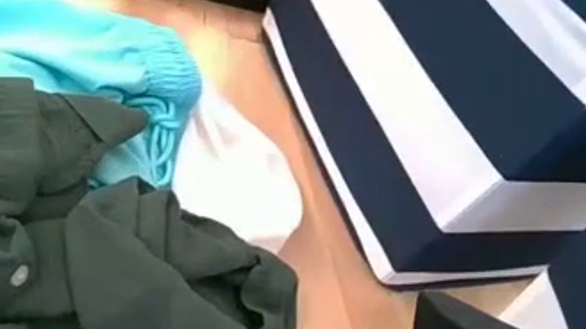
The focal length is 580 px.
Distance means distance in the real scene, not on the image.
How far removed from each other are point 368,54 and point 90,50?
0.209 meters

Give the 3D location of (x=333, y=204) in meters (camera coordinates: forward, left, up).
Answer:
(0.515, -0.035, -0.036)

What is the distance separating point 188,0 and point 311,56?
0.183 metres

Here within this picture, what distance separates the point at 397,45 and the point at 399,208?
0.118 meters

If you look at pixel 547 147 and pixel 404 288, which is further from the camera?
pixel 404 288

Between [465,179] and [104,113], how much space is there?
23.4 centimetres

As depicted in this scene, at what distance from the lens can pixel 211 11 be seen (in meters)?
0.645

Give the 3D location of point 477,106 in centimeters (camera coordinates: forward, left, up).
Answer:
(37.0, -11.3, 3.5)

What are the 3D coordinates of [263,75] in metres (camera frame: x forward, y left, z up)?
(0.605, 0.032, 0.090)

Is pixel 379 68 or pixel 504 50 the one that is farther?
pixel 379 68

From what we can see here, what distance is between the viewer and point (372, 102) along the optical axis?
0.460 meters

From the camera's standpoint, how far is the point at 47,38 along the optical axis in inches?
16.06

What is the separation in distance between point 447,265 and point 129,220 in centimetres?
25.7

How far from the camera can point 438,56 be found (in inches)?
15.60

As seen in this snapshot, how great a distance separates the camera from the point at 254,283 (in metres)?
0.373

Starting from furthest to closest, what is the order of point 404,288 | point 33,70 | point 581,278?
point 404,288, point 33,70, point 581,278

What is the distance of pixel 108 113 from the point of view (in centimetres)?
36.0

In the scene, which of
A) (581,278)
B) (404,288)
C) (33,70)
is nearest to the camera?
(581,278)

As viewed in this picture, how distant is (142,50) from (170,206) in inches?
5.84

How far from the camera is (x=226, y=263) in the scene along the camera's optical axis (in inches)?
14.09

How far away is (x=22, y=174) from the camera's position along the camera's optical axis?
0.296m

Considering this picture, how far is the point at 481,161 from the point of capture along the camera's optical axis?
1.215 ft

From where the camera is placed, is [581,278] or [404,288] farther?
[404,288]
